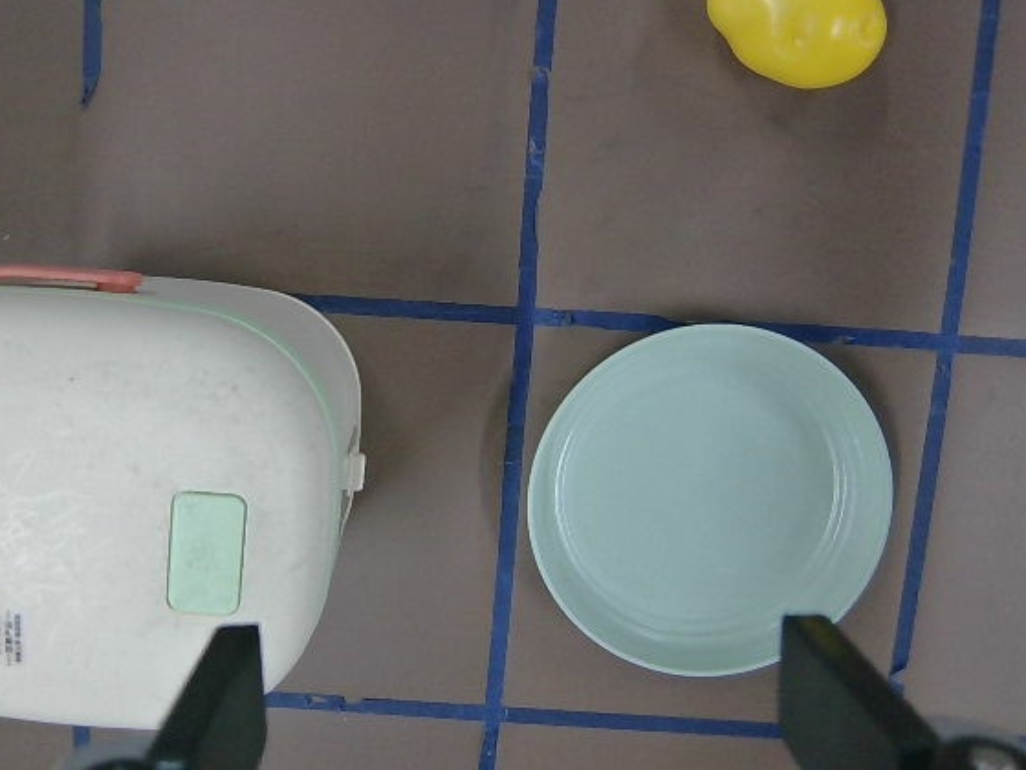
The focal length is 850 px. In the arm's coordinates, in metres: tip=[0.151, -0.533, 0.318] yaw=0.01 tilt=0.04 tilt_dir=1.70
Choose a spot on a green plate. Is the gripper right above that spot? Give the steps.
Green plate: pixel (711, 475)
Where the gripper would land: (479, 392)
Error right in the picture ≈ 0.133 m
Error up in the picture ≈ -0.050 m
Picture right, in the arm's axes = (cos(yaw), sin(yaw)) = (cos(0.01), sin(0.01)) = (1.000, 0.010)
Picture up, in the arm's axes = (-sin(yaw), cos(yaw)) = (-0.010, 1.000)
Move = error right * picture right + error up * picture up = 0.133 * (1.000, 0.010) + (-0.050) * (-0.010, 1.000) = (0.134, -0.049) m
Goal = tip + move = (0.151, -0.533) + (0.134, -0.049) = (0.285, -0.582) m
Distance to move = sqrt(0.134^2 + (-0.049)^2) = 0.143 m
Lined up (within 0.02 m)? 0.143 >= 0.02, so no
